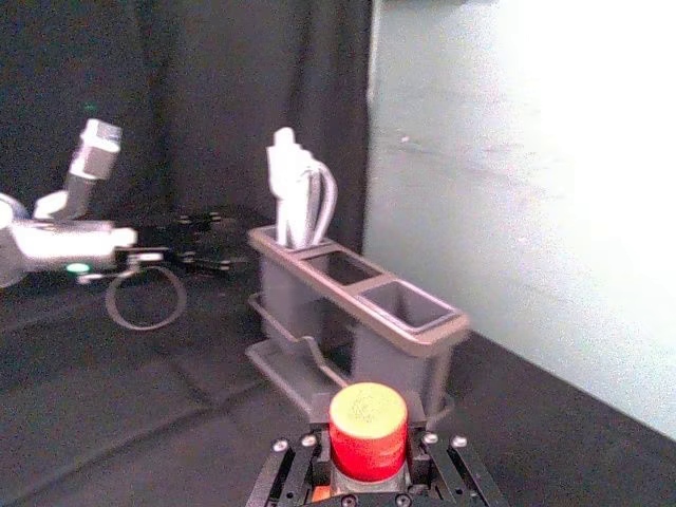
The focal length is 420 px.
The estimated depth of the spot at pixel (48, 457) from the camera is 14.0 in.
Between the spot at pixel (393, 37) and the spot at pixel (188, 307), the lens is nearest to the spot at pixel (188, 307).
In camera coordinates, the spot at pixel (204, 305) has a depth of 22.4 in.
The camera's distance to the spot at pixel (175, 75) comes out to 32.2 in.
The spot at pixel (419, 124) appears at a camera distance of 36.2 in.
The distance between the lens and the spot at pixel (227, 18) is 32.3 in.
